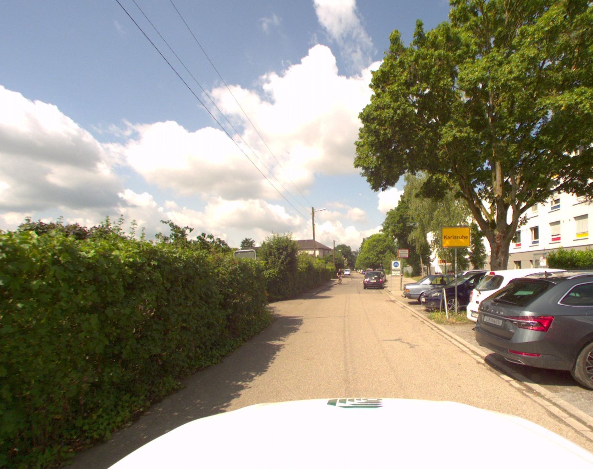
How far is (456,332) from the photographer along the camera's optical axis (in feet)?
25.1

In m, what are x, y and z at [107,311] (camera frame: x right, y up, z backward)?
(-1.91, -0.81, -3.80)

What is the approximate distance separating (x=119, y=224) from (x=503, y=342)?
5.85 metres

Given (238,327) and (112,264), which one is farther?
(238,327)

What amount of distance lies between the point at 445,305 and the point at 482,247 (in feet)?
49.8

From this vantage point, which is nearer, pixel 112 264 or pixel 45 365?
pixel 45 365

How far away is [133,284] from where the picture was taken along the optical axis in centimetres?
438

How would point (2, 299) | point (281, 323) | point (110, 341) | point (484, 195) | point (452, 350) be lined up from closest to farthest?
point (2, 299), point (110, 341), point (452, 350), point (281, 323), point (484, 195)

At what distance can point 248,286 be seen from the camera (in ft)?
26.7

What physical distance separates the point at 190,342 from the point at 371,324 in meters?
5.54

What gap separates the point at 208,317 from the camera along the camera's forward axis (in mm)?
5956

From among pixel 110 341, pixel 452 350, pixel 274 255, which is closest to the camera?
pixel 110 341

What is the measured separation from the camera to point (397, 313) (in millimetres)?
11854

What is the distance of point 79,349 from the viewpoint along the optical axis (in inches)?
140

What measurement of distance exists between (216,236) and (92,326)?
9.94m

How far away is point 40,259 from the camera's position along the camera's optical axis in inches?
121

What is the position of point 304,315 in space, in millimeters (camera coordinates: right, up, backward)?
(341, -2839, -11920)

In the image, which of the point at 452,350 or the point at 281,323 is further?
the point at 281,323

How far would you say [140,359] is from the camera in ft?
13.9

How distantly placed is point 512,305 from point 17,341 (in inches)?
203

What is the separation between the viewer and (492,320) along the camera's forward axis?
14.6 feet

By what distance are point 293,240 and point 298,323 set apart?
8.94m

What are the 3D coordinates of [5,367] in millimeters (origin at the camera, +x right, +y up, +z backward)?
(-2062, -965, -2727)
